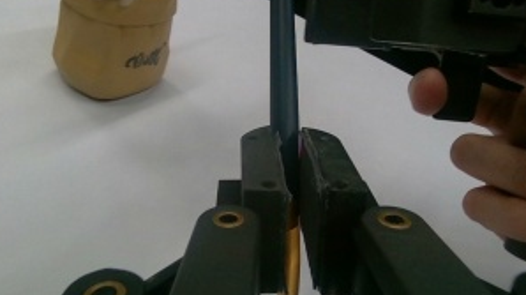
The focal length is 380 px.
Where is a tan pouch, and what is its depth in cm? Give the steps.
Pixel: (110, 53)
Edge pixels: (59, 25), (168, 38)
Span in pixels = sqrt((168 - 59)^2 + (38 - 25)^2) = 110 px
Physical span: about 7.3 cm
Distance = focal length * physical span / span in pixels = 380 * 7.3 / 110 = 25.2 cm
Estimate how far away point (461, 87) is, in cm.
15.9
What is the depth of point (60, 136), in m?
0.242
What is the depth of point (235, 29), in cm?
43.9
